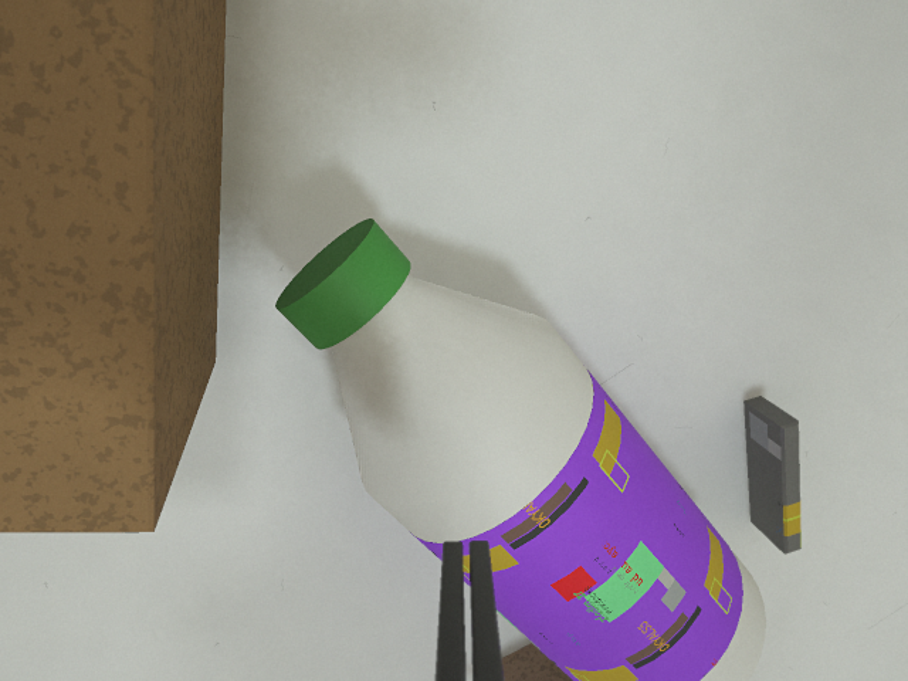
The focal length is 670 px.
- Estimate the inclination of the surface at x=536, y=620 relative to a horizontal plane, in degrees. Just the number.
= 39
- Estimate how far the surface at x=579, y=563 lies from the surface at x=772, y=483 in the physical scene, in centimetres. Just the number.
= 10.2
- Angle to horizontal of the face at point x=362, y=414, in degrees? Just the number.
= 58
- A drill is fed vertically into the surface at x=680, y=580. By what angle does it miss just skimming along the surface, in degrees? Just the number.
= 62
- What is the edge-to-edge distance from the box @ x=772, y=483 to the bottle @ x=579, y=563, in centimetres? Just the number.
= 2.3
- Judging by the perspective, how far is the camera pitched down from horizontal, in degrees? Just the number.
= 67
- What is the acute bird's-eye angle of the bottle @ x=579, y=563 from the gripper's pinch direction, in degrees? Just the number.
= 53
